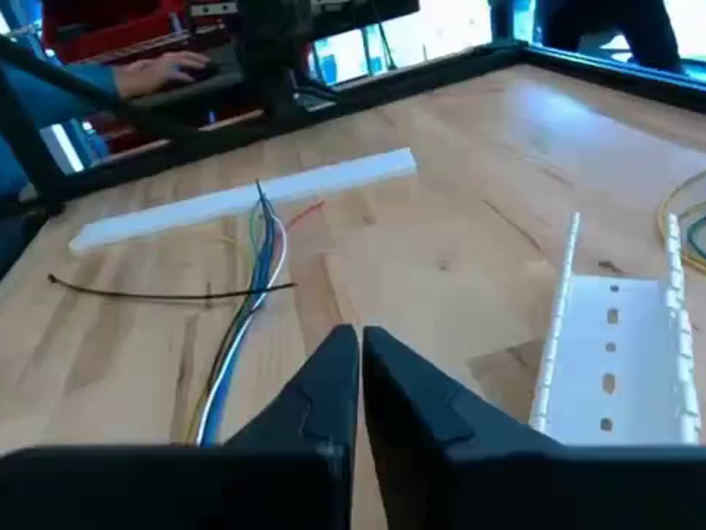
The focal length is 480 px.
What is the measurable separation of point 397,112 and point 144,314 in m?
0.45

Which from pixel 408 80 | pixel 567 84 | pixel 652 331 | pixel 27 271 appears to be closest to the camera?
pixel 652 331

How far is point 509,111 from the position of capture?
1.924 feet

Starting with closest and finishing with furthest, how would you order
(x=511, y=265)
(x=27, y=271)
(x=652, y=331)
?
(x=652, y=331) < (x=511, y=265) < (x=27, y=271)

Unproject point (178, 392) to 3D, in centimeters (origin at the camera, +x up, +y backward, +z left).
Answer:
(-8.2, -30.1, 11.3)

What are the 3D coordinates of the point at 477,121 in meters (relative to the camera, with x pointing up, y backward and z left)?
(0.169, -0.577, -0.146)

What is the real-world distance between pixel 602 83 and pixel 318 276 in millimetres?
453

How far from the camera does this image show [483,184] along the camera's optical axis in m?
0.45

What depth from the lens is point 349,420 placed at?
0.06 meters

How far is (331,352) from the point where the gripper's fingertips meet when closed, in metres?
0.02

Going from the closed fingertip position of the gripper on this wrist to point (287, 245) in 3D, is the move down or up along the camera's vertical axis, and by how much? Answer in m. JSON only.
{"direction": "up", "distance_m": 0.037}

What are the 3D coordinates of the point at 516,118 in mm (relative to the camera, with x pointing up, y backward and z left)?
(167, -559, -186)

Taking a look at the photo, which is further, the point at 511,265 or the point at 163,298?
the point at 163,298

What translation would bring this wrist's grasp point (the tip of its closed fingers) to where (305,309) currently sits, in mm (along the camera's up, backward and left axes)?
(-14, -235, 37)

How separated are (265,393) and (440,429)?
0.24 m

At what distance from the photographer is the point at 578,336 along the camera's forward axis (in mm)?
258

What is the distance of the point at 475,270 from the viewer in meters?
0.34

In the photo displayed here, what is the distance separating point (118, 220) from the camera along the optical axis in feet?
1.85

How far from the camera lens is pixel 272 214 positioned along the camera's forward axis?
48.7 centimetres

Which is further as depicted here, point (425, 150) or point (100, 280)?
point (425, 150)

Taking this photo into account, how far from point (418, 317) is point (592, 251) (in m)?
0.13

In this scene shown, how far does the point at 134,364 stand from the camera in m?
0.33

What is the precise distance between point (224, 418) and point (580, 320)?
0.680 ft

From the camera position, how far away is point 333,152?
0.60m

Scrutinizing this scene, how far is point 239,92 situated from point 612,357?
0.96m

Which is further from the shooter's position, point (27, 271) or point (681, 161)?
point (27, 271)

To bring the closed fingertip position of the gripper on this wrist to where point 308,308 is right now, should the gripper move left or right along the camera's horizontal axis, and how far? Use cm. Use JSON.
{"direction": "left", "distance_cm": 3.5}
